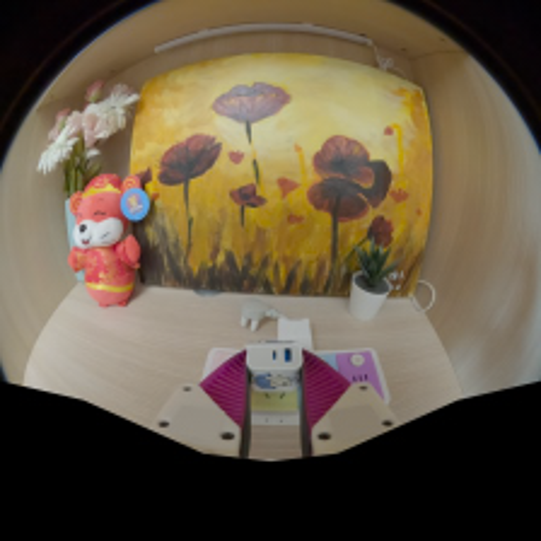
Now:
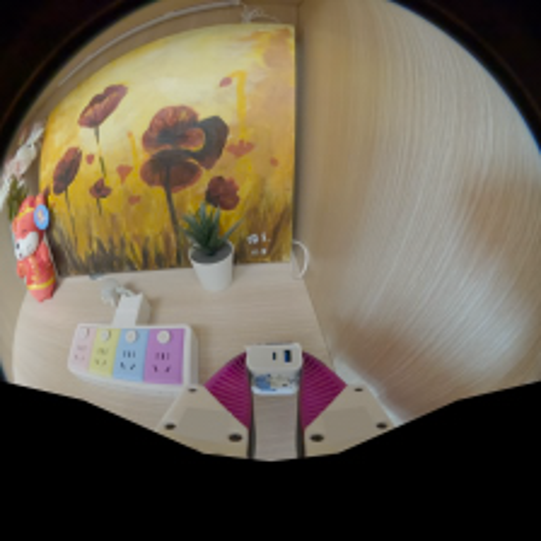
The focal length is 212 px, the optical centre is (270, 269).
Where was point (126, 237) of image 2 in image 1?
[272, 257]
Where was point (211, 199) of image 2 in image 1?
[371, 235]
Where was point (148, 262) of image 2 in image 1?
[291, 286]
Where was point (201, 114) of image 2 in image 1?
[372, 155]
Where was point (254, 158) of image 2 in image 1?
[407, 206]
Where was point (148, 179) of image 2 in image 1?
[316, 202]
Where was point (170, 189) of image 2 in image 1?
[337, 218]
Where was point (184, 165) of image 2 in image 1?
[355, 198]
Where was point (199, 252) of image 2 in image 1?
[365, 282]
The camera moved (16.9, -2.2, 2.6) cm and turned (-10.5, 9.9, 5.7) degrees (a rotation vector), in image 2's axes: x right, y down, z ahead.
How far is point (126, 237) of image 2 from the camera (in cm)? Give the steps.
Match in image 1: (272, 257)
Lens distortion: too large to triangulate
Depth ≈ 26.8 cm
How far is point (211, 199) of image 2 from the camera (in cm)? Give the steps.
Match in image 1: (371, 235)
Lens distortion: too large to triangulate
Depth ≈ 26.2 cm
